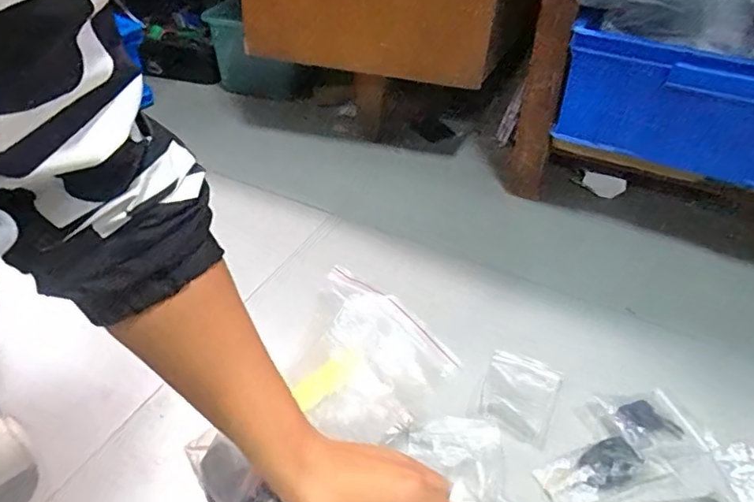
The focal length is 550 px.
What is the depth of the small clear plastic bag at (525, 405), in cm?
52.5
